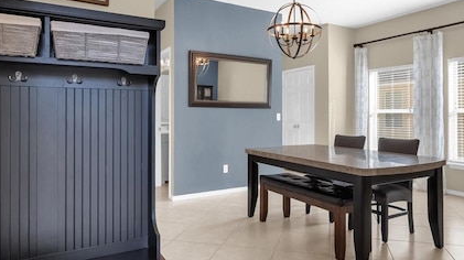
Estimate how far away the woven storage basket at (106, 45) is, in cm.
106.8
